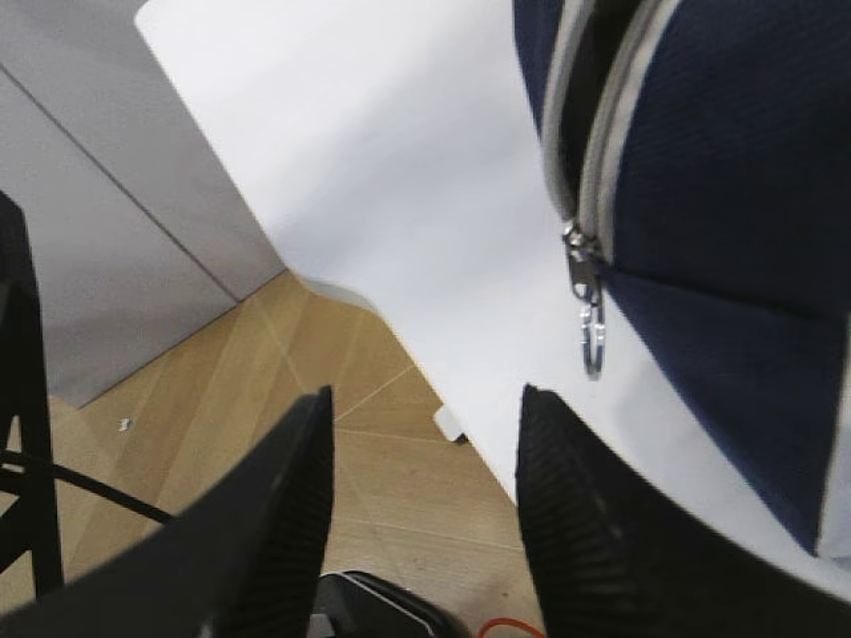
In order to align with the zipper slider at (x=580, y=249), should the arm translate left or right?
right
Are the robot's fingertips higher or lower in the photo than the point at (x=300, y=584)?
higher
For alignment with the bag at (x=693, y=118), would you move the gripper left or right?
right
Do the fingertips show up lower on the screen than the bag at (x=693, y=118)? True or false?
true
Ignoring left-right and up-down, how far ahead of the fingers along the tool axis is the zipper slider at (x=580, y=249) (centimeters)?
approximately 5 centimeters
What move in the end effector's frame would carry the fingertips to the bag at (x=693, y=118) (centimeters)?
right: 5 centimeters / up: 5 centimeters / forward: 1 centimeter
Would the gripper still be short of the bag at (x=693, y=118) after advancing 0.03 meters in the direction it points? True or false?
false
